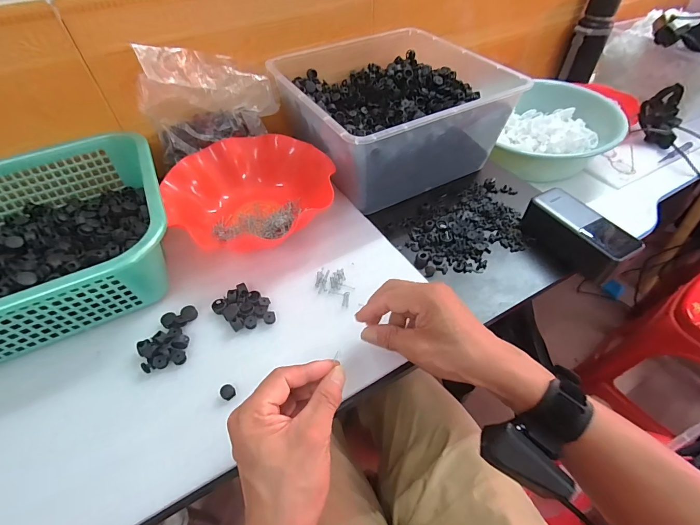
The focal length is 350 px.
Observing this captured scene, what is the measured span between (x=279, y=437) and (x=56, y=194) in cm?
51.6

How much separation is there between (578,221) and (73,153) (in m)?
0.691

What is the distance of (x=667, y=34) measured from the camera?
766 millimetres

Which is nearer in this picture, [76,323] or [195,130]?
[76,323]

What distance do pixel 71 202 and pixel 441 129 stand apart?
0.542m

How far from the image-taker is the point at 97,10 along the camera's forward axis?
450 mm

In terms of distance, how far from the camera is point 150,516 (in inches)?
11.49

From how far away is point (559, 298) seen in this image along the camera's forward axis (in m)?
1.178

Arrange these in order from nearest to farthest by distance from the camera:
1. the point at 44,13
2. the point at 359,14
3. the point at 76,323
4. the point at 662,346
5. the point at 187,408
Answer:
the point at 187,408 → the point at 76,323 → the point at 44,13 → the point at 359,14 → the point at 662,346

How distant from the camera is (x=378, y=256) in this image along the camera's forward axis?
462 millimetres

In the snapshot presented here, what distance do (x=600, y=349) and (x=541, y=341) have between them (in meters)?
0.402

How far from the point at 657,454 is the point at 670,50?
0.947m

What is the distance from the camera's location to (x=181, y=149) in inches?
20.37

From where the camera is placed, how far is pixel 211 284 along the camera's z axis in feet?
1.400

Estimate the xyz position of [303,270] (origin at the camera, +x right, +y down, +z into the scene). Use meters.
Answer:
(-0.059, 0.010, 0.448)

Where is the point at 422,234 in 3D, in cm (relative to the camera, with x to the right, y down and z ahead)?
(10.1, -4.0, 49.3)

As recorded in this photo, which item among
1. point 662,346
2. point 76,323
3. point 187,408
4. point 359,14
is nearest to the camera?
point 187,408

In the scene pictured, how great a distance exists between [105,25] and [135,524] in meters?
0.572

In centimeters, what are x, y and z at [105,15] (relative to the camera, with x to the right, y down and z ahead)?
(-31.8, -32.1, 45.7)

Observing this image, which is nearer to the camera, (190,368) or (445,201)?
(190,368)

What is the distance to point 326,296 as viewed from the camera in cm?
42.1

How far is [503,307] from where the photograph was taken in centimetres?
41.7

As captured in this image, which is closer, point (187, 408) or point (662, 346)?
point (187, 408)
